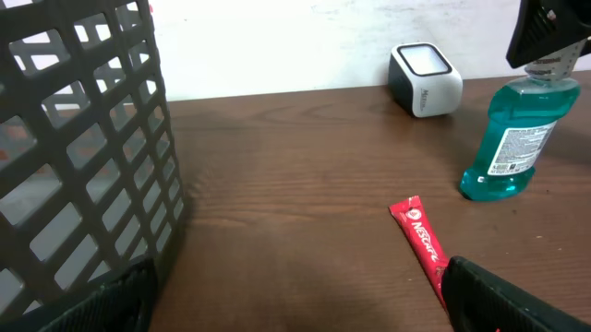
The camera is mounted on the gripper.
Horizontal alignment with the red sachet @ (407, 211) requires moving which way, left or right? The red sachet @ (407, 211)? right.
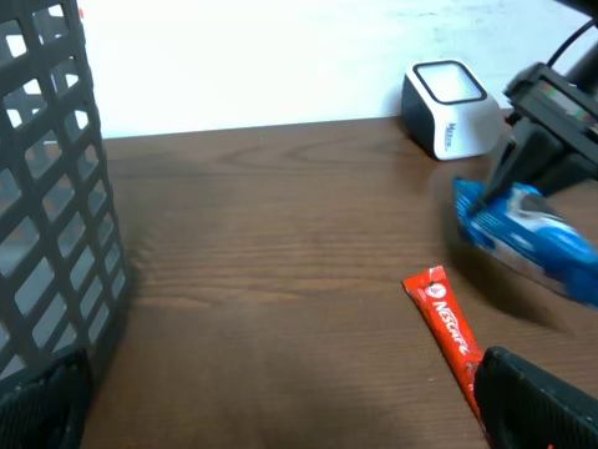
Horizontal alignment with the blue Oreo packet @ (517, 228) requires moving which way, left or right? The blue Oreo packet @ (517, 228)? right.
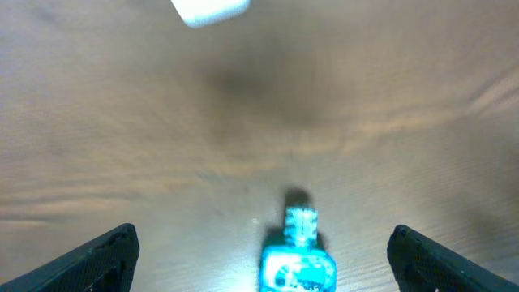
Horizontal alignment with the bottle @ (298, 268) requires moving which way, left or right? The bottle @ (298, 268)? right.
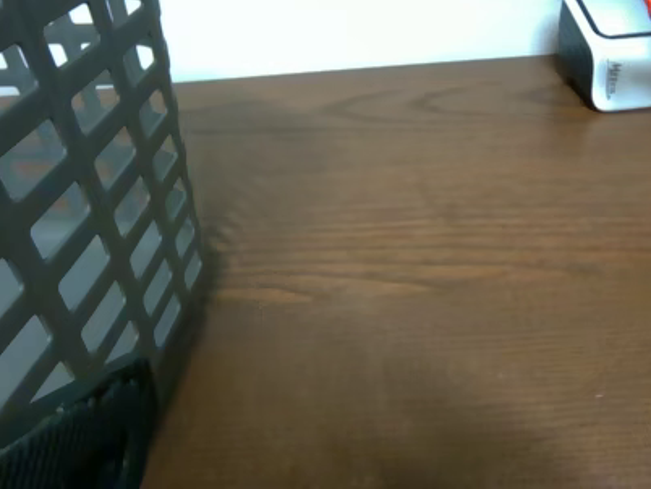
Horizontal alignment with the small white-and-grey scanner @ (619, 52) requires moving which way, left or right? The small white-and-grey scanner @ (619, 52)? right.
